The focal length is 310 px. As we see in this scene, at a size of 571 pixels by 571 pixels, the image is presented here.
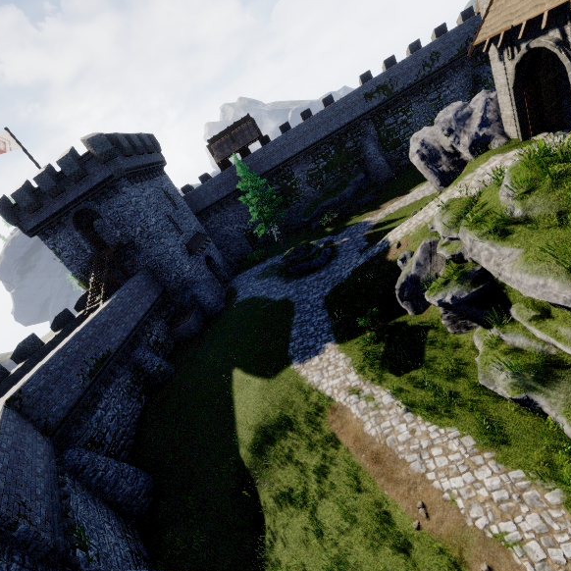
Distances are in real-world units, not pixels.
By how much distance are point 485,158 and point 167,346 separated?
25.9 metres

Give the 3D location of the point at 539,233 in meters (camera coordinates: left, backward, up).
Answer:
(-6.72, -8.39, 1.38)

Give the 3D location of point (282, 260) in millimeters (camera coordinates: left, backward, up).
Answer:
(321, -27913, 2173)

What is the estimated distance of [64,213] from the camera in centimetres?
2649

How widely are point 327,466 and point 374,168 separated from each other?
34.0 m

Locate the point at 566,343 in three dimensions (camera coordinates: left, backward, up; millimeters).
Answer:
(-7885, -8792, -1652)

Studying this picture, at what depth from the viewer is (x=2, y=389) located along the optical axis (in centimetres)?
1751

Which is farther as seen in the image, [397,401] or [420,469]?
[397,401]

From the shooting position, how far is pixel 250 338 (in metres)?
21.5

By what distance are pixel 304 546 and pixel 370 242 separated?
64.4 feet

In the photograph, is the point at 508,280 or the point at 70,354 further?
the point at 70,354

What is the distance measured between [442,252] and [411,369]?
16.0 feet

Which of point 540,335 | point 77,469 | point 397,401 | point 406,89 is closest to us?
point 540,335

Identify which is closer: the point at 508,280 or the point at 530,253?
the point at 530,253

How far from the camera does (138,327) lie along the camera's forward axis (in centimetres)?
2413

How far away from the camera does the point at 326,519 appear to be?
10704mm

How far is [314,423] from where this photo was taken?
1369cm

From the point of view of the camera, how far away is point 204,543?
510 inches

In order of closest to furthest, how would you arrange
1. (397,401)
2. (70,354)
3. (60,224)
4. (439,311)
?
(397,401)
(439,311)
(70,354)
(60,224)

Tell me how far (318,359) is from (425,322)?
5429 millimetres

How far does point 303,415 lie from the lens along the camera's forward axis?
46.8ft

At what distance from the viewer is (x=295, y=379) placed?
15915 millimetres

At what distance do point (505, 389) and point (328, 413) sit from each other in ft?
22.1
